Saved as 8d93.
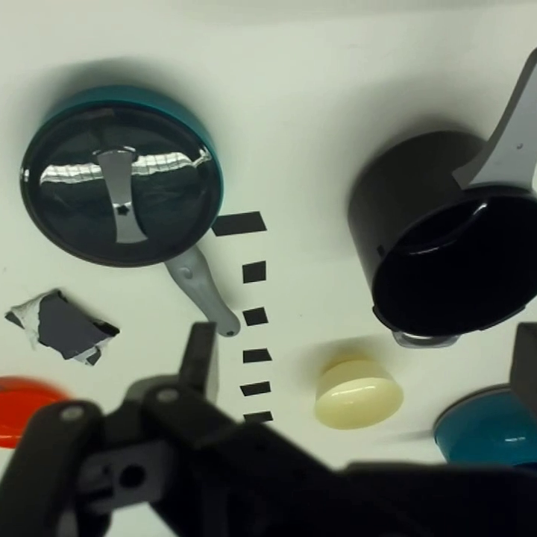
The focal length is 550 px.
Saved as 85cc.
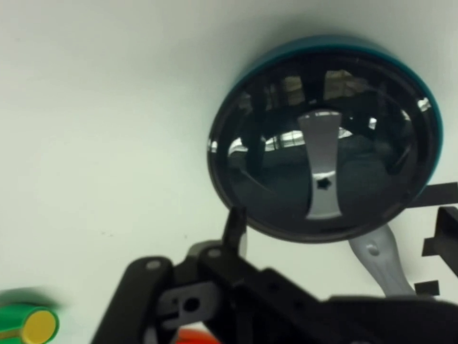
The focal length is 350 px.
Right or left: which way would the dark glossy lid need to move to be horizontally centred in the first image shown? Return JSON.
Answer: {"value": "right"}
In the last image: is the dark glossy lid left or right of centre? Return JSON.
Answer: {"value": "right"}
